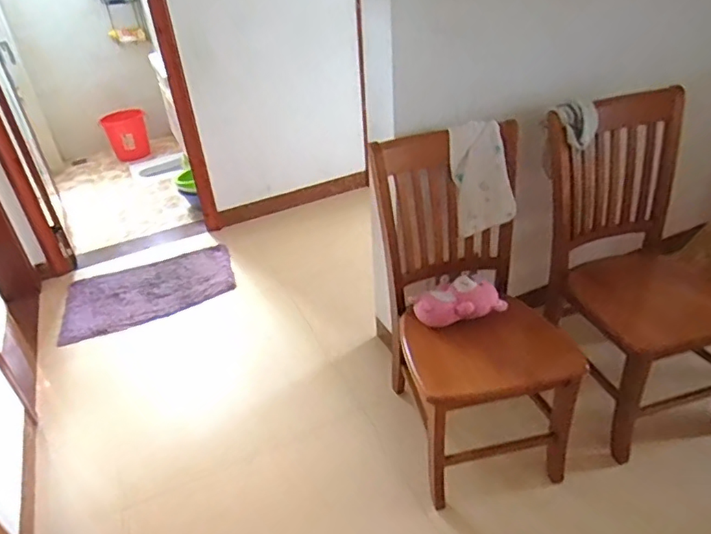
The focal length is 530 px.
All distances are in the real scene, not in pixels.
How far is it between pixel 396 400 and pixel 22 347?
1.79 meters

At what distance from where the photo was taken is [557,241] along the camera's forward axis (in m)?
1.70

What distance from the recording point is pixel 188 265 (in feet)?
8.39

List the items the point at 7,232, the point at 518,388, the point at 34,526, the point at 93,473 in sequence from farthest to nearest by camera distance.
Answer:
1. the point at 7,232
2. the point at 93,473
3. the point at 34,526
4. the point at 518,388

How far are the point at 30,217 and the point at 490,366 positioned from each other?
7.013 ft

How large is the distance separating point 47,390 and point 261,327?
0.91 meters

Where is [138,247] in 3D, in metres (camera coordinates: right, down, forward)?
(-1.145, -0.103, 2.720)

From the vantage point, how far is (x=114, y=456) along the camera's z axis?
212.1 cm

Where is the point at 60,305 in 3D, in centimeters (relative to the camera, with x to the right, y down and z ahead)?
(-134.3, 17.7, 231.8)

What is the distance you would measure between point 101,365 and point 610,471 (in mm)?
1883

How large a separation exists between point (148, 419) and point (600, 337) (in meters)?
1.74

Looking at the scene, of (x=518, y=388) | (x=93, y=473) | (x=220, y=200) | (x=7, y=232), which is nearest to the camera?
(x=518, y=388)

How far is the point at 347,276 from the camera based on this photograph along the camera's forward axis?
233.3 cm

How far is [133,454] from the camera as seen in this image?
2141 millimetres

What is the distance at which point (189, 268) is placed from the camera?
2531mm

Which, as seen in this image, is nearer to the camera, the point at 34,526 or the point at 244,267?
the point at 34,526

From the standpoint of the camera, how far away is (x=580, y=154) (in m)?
1.55

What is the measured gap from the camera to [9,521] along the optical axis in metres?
1.49

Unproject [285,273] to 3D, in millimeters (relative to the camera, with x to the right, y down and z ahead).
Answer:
(-324, 30, 2420)

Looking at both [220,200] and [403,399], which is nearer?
[403,399]

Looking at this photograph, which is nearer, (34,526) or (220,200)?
(34,526)

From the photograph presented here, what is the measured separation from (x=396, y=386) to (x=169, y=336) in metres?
1.03

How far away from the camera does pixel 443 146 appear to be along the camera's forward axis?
1.45 meters
